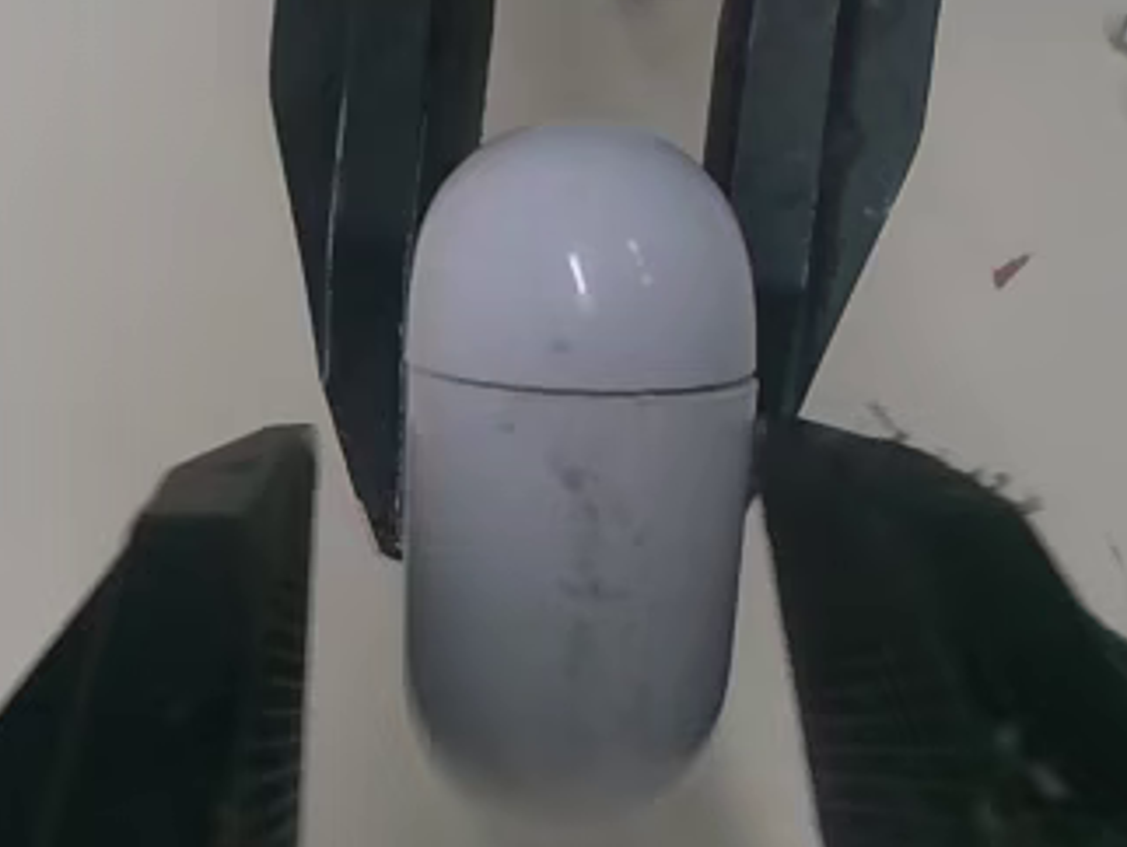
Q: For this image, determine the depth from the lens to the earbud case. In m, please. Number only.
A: 0.084
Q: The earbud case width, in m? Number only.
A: 0.023
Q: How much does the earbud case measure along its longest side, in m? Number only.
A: 0.044
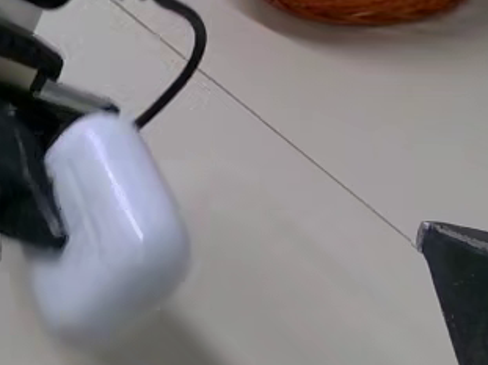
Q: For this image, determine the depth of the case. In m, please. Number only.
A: 0.134
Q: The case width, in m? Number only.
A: 0.037
